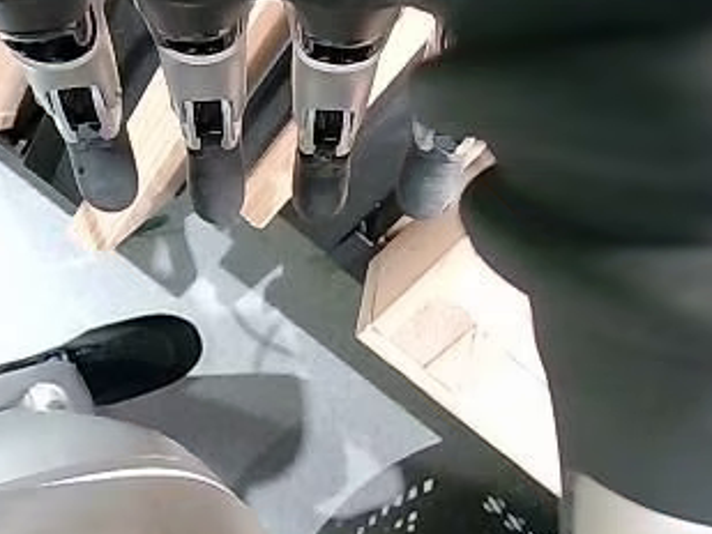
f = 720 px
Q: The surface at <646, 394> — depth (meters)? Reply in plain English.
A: About 0.068 m from the camera.
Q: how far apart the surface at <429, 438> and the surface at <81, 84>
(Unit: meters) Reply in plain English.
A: Close to 0.640 m.
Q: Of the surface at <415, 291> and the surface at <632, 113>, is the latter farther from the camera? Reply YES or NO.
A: NO
